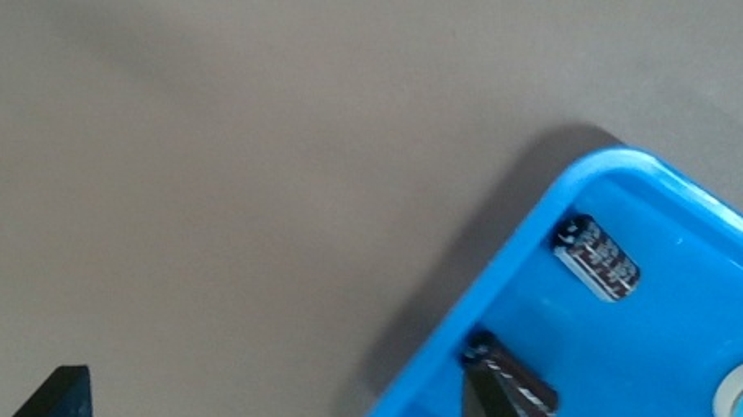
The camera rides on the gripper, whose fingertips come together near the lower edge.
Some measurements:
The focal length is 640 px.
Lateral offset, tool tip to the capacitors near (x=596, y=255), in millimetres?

167 right

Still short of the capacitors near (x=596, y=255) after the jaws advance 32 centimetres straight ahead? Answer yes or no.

no

